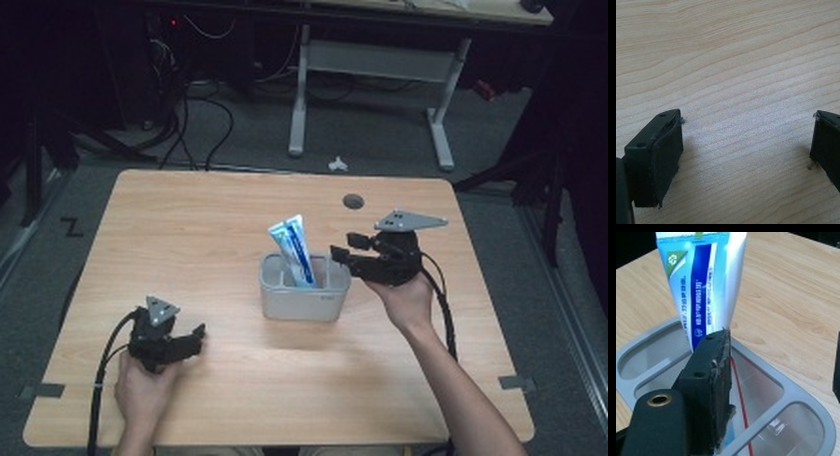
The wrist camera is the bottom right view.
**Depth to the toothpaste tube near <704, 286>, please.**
Looks like 15.1 cm.

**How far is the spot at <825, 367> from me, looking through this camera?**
Maybe 29.6 cm.

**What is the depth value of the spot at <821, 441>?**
It's about 13.6 cm away.

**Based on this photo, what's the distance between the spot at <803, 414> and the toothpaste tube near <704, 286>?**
I'd say 8.8 cm.

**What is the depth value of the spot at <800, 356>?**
Depth: 31.4 cm.

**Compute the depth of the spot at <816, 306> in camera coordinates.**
Close to 36.7 cm.

